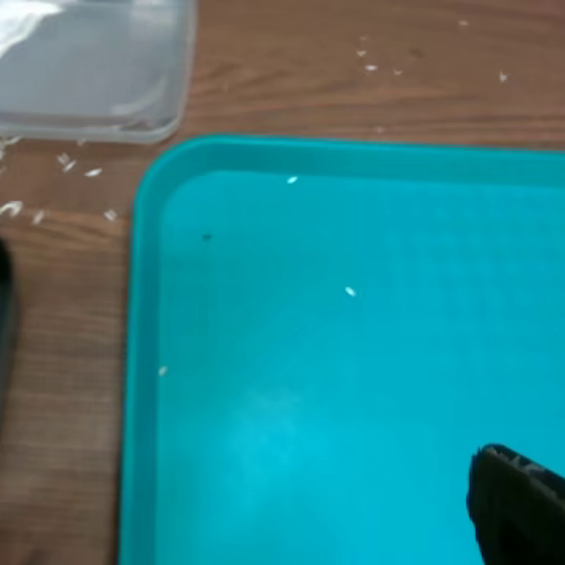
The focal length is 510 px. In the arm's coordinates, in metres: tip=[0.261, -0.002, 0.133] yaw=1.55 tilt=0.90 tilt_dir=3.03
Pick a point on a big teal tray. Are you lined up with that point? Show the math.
Big teal tray: pixel (410, 303)
Where the gripper would land if lowered vertically: (191, 497)
Offset right in the image ≈ 0.111 m
Offset up in the image ≈ 0.096 m
Image right, in the arm's axes = (cos(yaw), sin(yaw)) = (cos(1.55), sin(1.55)) = (0.021, 1.000)
Image up, in the arm's axes = (-sin(yaw), cos(yaw)) = (-1.000, 0.021)
Move = offset right × image right + offset up × image up = 0.111 × (0.021, 1.000) + 0.096 × (-1.000, 0.021) = (-0.094, 0.113) m
Target = tip + move = (0.261, -0.002) + (-0.094, 0.113) = (0.167, 0.111) m
Distance to move = √((-0.094)² + 0.113²) = 0.147 m
Lined up (within 0.02 m)? 0.147 ≥ 0.02, so no
